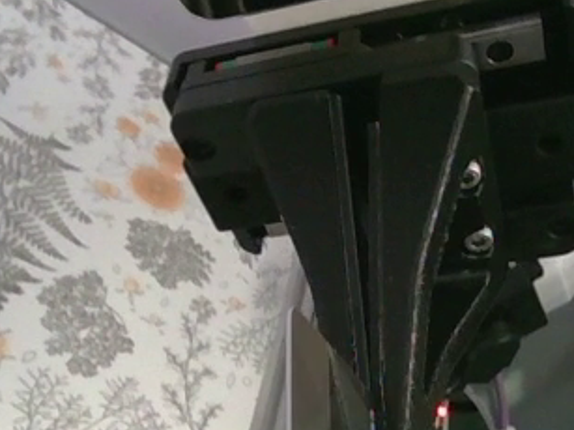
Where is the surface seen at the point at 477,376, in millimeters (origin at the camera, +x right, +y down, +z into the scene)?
(113, 95, 465)

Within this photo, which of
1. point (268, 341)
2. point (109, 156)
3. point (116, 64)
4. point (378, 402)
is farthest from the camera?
point (116, 64)

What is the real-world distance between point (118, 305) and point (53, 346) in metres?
0.055

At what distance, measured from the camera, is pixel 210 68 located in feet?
0.665

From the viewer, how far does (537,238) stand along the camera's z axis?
0.679ft

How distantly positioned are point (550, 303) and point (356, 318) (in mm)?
318

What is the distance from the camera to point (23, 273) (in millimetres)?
461

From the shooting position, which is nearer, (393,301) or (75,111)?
(393,301)

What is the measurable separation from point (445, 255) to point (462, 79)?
44 millimetres

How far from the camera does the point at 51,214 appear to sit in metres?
0.504

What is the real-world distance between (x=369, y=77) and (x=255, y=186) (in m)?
0.051

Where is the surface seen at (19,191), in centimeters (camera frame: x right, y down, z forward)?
(-16.1, -1.3, 50.3)

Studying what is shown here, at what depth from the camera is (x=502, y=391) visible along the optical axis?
60.8 centimetres

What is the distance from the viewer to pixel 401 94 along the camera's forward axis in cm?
17.1

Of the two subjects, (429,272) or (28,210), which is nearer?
(429,272)

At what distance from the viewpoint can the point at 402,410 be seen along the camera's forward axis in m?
0.145

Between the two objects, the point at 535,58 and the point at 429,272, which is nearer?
the point at 429,272

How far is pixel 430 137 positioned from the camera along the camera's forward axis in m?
0.166

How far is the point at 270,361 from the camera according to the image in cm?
51.5

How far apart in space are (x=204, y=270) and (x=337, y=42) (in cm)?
36.4

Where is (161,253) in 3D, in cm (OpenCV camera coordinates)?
(-8.0, 2.6, 53.1)

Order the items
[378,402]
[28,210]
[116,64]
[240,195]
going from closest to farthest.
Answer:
[378,402]
[240,195]
[28,210]
[116,64]

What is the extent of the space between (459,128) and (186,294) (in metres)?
0.372
